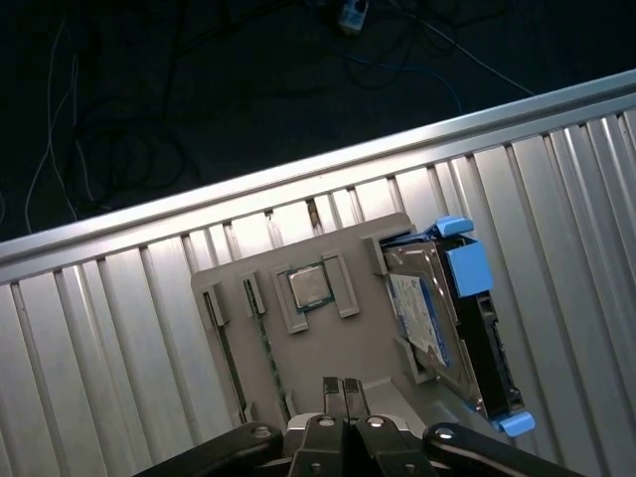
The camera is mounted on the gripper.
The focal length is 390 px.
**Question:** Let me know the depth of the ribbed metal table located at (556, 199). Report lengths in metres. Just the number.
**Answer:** 0.376

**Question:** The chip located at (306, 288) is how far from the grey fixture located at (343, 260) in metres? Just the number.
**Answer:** 0.041

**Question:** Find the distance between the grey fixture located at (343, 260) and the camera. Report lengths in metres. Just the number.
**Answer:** 0.348

